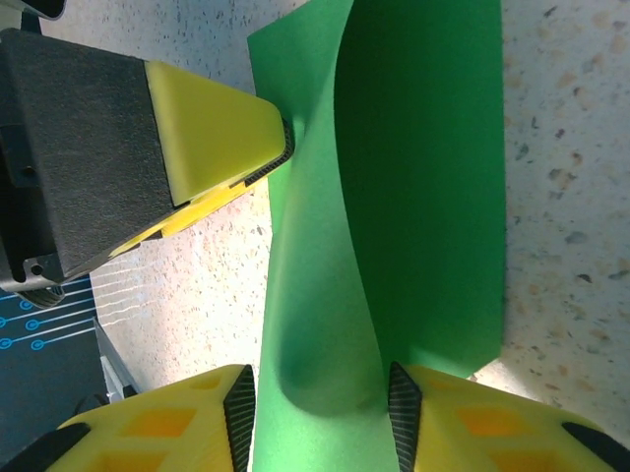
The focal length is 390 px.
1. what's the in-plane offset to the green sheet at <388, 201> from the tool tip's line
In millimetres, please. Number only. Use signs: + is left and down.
[-17, -36]
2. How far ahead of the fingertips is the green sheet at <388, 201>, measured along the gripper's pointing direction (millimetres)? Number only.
28
